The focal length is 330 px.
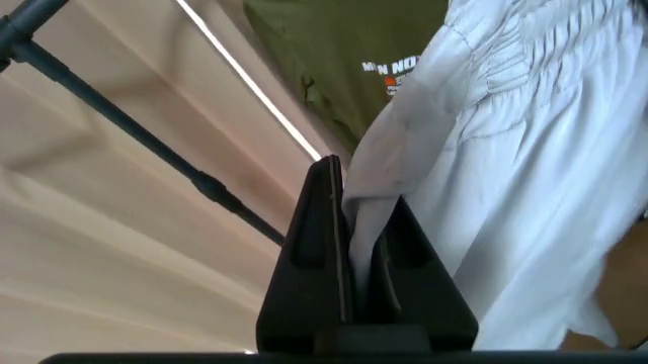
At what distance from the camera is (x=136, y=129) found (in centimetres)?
42.2

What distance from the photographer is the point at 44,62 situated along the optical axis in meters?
0.35

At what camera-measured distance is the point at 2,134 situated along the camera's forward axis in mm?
453

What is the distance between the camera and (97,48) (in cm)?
44.7

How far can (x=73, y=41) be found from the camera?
43.3 centimetres

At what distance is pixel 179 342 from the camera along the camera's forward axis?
36.29 inches

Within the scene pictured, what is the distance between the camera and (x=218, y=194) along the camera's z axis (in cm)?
52.4

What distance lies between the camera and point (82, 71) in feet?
1.51
